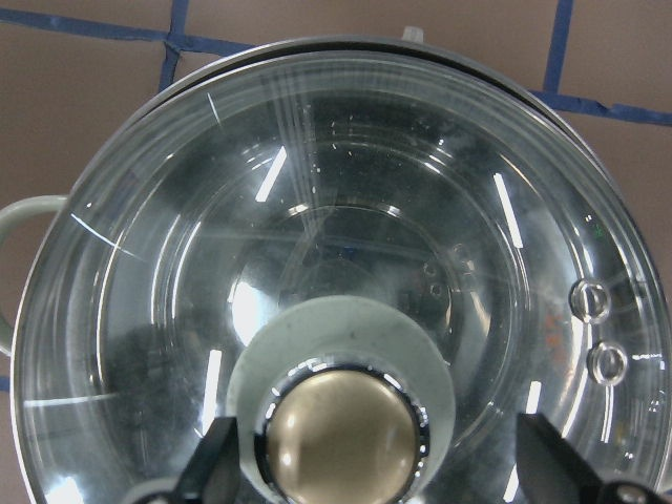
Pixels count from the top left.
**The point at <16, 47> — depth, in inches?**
Looks like 12.2 inches.

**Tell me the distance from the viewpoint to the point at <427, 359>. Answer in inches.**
Close to 5.8 inches.

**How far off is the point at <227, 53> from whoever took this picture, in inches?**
The point at <227, 53> sits about 12.2 inches away.

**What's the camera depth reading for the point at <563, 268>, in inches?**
7.8 inches or so.

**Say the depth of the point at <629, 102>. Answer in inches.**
12.2 inches or so.

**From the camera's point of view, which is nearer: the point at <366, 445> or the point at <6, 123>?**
That's the point at <366, 445>.

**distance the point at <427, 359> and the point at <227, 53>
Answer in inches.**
Around 9.8 inches, point to point.

